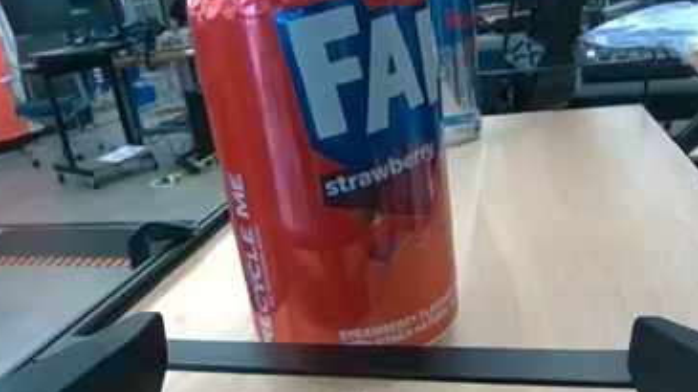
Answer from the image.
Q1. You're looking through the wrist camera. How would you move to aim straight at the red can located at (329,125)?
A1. Left 1.4cm, then up 2.4cm

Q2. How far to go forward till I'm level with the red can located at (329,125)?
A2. 7.9cm

